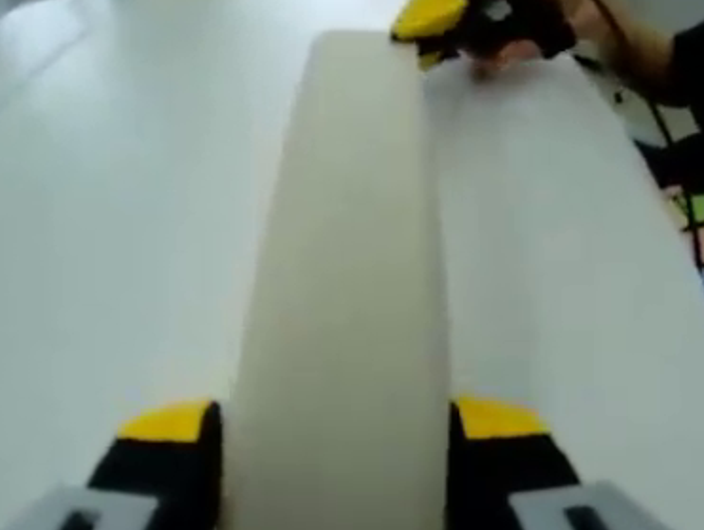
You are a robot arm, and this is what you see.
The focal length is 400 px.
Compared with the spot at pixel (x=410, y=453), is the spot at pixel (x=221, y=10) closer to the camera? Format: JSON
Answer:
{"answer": false}
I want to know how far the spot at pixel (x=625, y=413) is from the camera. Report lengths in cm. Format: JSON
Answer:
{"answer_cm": 12.0}
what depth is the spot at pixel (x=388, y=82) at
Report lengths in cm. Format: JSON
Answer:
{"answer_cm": 15.0}
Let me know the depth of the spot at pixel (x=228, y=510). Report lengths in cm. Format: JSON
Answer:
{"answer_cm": 7.6}
